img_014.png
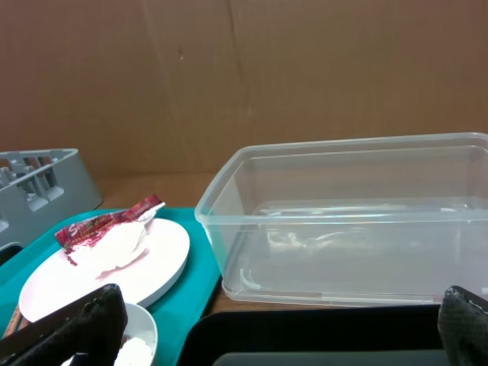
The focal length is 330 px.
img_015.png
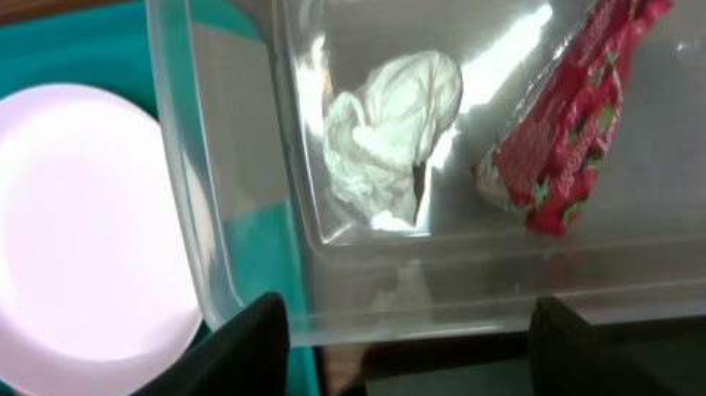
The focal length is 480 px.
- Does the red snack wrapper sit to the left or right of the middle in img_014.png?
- Left.
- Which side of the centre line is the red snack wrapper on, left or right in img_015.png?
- Right.
